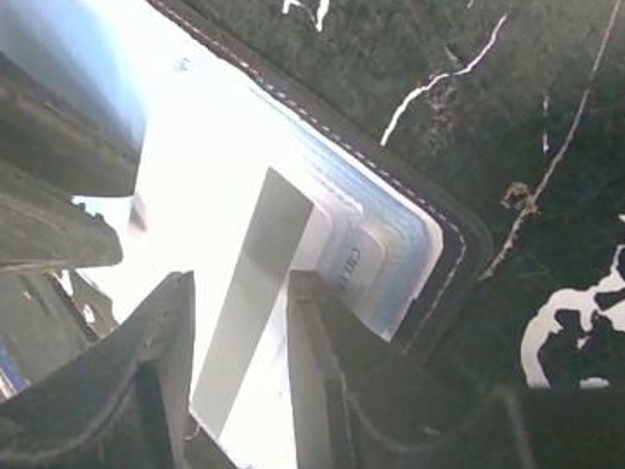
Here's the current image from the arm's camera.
### What's the distance to the spot at pixel (x=444, y=327) from the camera position in millimeters? Digits only.
150

### What's the distance to the spot at pixel (x=310, y=16) from the camera position in millimeters? Digits only.
141

### What's the distance to the spot at pixel (x=109, y=153) from the camera position in millimeters? Digits only.
182

### What's the distance to the spot at pixel (x=113, y=85) from the camera position in millimeters? Digits only.
178

### What's the distance to the spot at pixel (x=620, y=248) from the camera position in millimeters? Digits only.
119

### What's the distance to the spot at pixel (x=12, y=123) from the camera position in millimeters? Digits only.
177

### camera to the spot at pixel (x=560, y=16) distance pls
Report lengths in millimeters. Digits only.
111

### For the log: distance between the spot at pixel (x=444, y=327) and the spot at pixel (x=12, y=123) in millimeters? Digits only.
112

